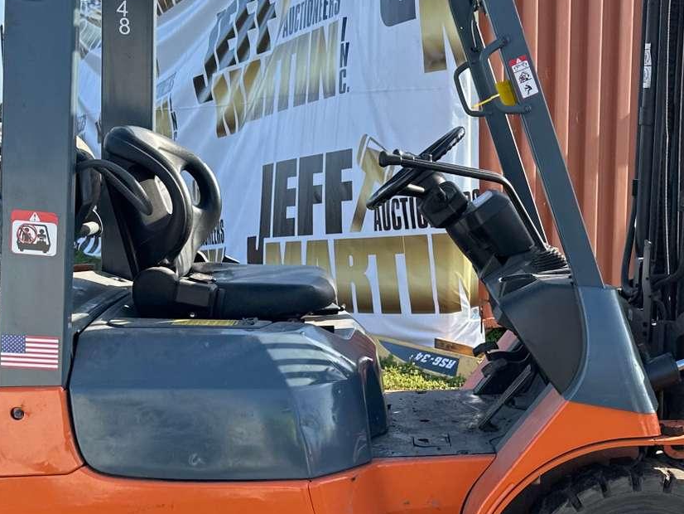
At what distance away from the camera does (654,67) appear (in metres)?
3.92

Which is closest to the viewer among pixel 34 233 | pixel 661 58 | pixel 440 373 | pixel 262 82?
pixel 34 233

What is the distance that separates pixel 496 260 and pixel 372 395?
636 millimetres

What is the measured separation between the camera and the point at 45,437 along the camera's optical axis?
3180mm

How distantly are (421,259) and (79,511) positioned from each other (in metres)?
5.08

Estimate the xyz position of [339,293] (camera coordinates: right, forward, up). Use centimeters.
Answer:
(-1, 847, -28)

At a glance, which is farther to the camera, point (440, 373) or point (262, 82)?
point (262, 82)

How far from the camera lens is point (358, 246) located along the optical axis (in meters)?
8.48

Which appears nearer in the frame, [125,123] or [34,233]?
[34,233]

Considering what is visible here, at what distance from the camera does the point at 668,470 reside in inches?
128

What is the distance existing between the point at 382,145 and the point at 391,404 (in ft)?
14.9

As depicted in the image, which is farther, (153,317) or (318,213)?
(318,213)

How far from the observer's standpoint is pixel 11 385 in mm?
3175

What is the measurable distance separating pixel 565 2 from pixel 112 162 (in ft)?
18.0

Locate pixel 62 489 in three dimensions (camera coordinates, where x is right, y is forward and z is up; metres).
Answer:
(-0.77, 3.18, -0.65)

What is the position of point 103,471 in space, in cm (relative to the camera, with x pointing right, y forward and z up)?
(-66, 318, -60)

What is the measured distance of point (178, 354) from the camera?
10.6 feet

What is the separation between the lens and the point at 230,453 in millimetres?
3185

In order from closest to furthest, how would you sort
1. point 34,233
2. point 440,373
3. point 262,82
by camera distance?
point 34,233, point 440,373, point 262,82

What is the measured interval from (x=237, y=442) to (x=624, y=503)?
3.77 feet

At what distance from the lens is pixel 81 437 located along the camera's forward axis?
319 centimetres

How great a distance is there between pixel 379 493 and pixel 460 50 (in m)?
4.85

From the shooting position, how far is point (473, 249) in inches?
151
